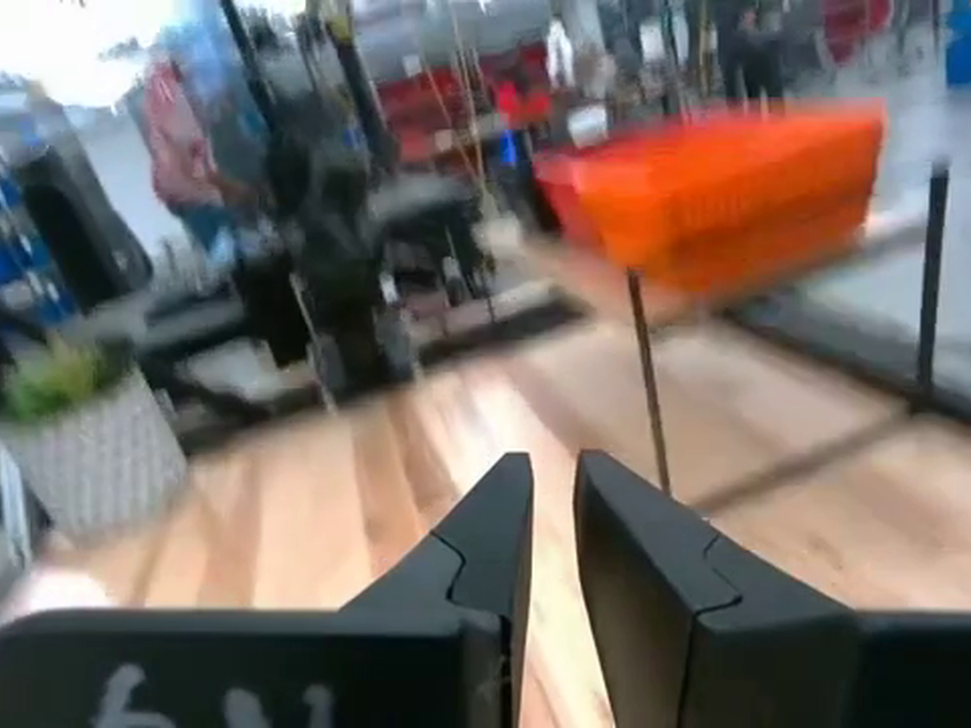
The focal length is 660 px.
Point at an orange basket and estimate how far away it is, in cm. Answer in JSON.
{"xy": [719, 201], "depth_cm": 35.1}
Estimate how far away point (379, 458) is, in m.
0.638
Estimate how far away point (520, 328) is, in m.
0.835
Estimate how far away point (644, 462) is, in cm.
50.8
